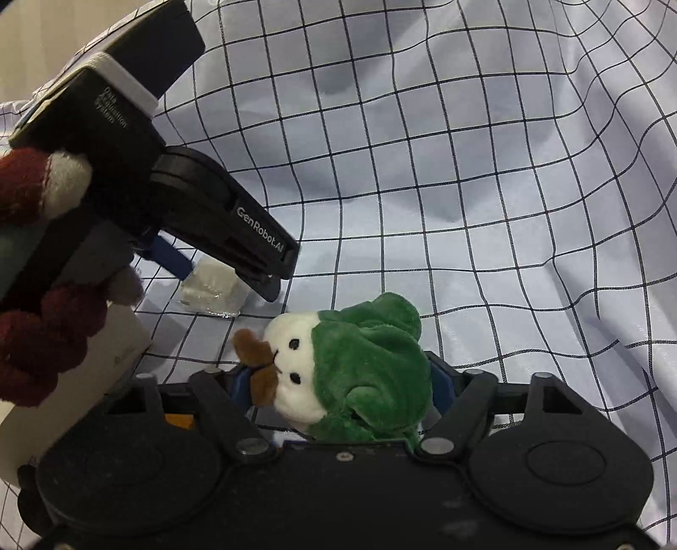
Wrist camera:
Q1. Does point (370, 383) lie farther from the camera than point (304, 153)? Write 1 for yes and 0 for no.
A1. 0

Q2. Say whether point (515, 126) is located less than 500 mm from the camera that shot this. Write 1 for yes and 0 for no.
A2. 1

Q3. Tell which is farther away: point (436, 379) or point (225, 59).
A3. point (225, 59)

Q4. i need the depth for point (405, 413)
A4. 106 mm

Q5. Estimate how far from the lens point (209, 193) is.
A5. 102 mm

